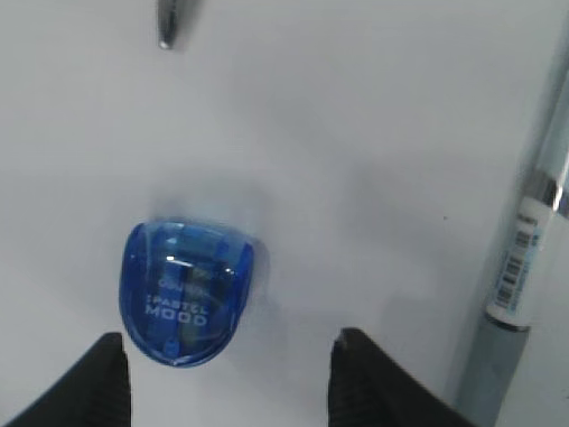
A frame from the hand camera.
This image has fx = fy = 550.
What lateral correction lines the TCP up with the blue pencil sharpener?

Left 1.0 centimetres

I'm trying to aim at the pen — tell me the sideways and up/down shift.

Right 8.1 centimetres / up 1.4 centimetres

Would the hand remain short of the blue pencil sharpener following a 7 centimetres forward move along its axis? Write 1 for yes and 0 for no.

0

